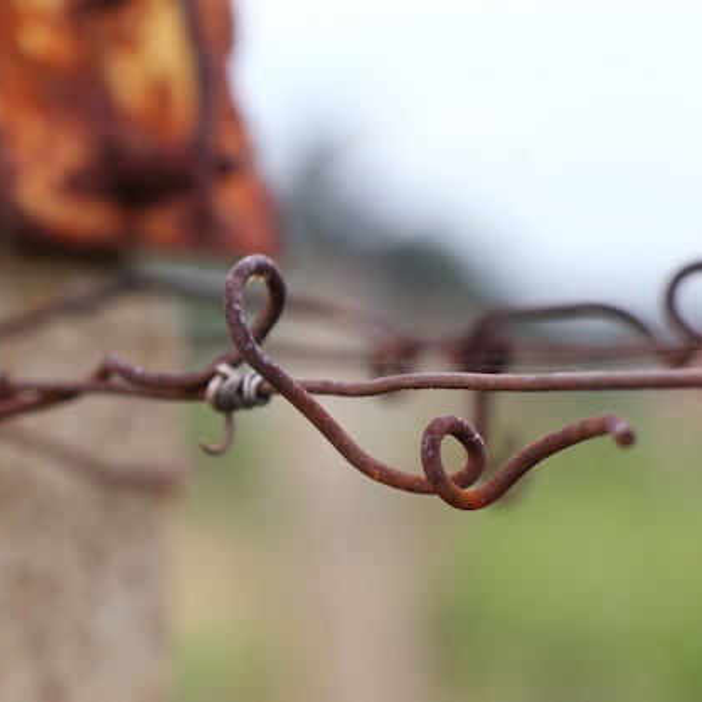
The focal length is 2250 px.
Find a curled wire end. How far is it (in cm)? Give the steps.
Position in the image: (512, 463)
Opposite edges: (425, 472), (630, 428)
Apparent size = √((630 − 425)² + (472 − 428)²) = 210 px
True size ≈ 2.4 cm
Distance = focal length × true size / apparent size = 2250 × 2.4 / 210 = 25.7 cm
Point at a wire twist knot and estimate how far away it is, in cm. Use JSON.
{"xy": [236, 389], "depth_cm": 29.9}
